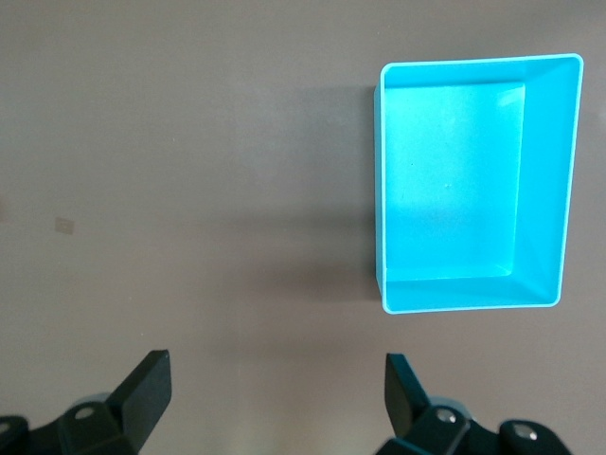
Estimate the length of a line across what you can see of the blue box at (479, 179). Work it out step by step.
True size ≈ 32.0 cm
Edges: (478, 60), (481, 308)
Apparent size = √((481 − 478)² + (308 − 60)²) = 248 px
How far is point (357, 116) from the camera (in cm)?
54.3
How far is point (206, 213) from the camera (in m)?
0.574
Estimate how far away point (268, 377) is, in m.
0.631
